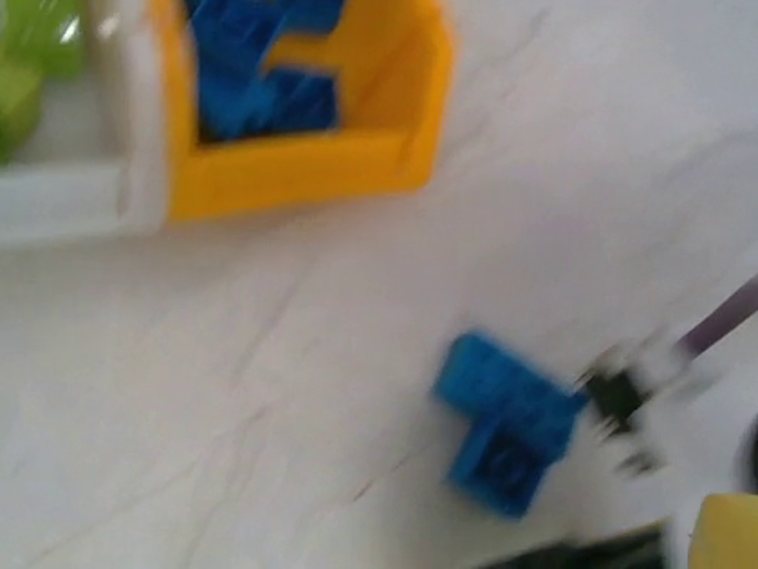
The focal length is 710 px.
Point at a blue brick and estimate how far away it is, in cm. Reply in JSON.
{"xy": [499, 472], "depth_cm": 30.3}
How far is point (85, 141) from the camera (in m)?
0.304
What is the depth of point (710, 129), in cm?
44.9
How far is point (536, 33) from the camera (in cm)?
42.1
